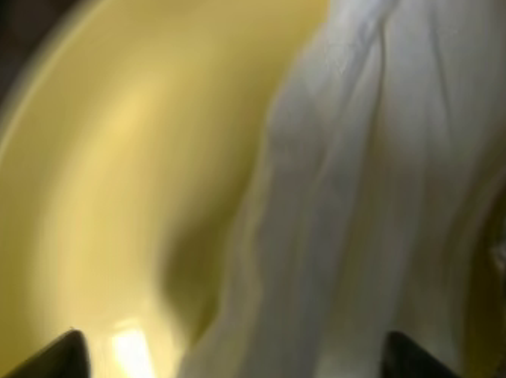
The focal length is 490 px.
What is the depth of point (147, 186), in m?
0.12
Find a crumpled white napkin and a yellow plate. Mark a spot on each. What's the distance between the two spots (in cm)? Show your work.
Crumpled white napkin: at (385, 153), depth ≈ 9.4 cm
Yellow plate: at (128, 185), depth ≈ 12.3 cm
Gap across the image ≈ 5.5 cm
Depth gap = 12.3 - 9.4 = 2.9 cm
Distance = √(gap across the image² + depth gap²) = √(5.5² + 2.9²) = 6.2 cm
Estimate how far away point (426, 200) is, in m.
0.10
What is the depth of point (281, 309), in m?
0.10
